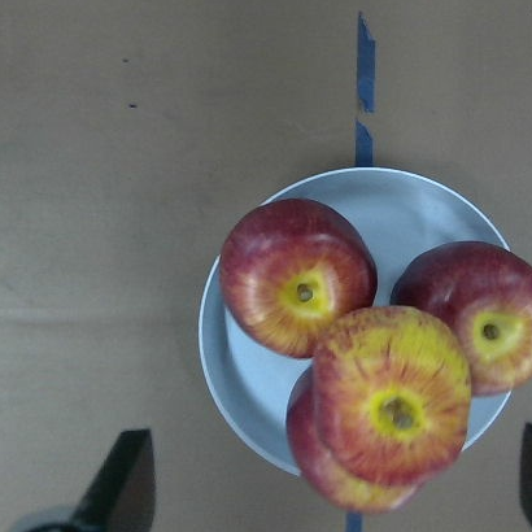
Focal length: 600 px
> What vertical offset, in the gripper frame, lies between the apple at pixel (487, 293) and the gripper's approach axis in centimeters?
up: 1.4 cm
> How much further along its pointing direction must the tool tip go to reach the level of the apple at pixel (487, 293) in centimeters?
12.0 cm
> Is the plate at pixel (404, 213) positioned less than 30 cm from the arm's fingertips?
yes
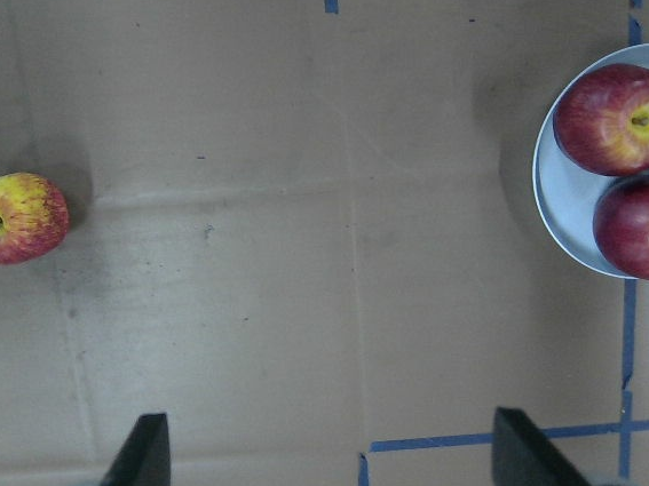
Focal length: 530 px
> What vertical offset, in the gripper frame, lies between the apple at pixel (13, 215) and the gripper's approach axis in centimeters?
up: 4.8 cm
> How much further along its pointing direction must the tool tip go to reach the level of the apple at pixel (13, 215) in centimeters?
21.5 cm
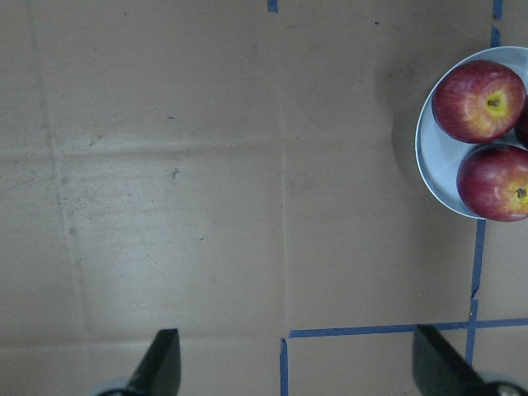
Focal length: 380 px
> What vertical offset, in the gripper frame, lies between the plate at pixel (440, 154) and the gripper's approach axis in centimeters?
up: 7.9 cm
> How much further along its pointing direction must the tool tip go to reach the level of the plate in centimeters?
27.1 cm
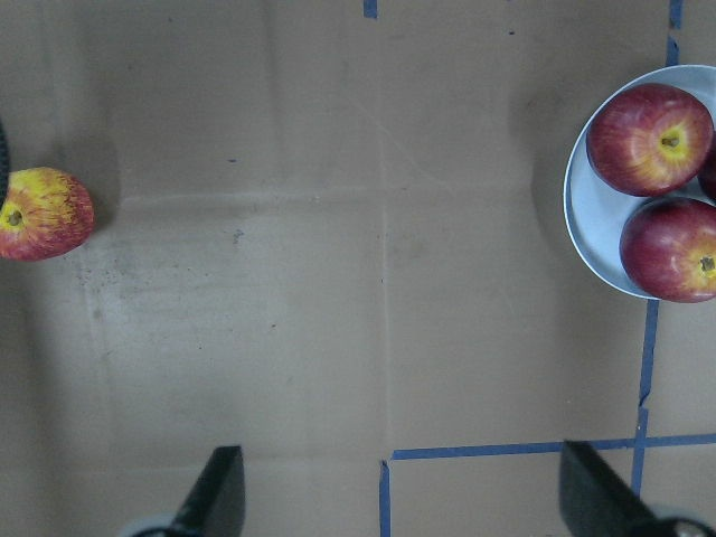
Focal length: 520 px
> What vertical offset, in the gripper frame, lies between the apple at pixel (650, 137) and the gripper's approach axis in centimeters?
up: 12.7 cm
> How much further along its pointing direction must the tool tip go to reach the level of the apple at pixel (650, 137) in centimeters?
20.2 cm
